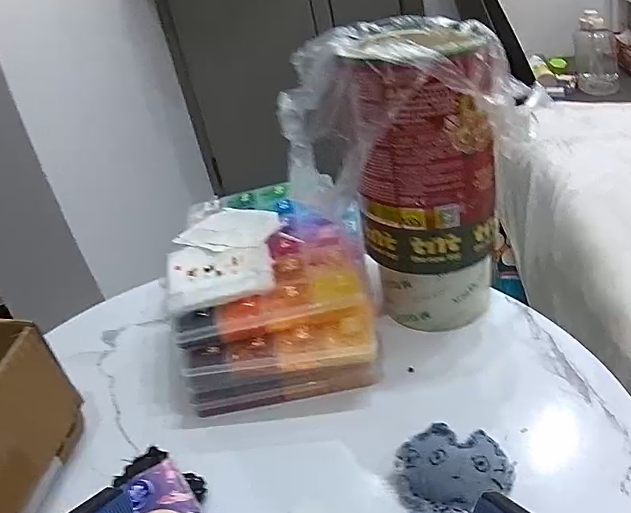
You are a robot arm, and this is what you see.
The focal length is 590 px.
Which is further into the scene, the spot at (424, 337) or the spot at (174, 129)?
The spot at (174, 129)
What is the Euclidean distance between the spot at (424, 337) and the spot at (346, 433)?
About 10.0 cm
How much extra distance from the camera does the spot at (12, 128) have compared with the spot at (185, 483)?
About 64.4 cm
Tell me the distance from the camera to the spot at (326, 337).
About 37.5 cm
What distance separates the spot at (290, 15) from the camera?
About 172.5 cm
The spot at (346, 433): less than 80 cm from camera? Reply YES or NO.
YES
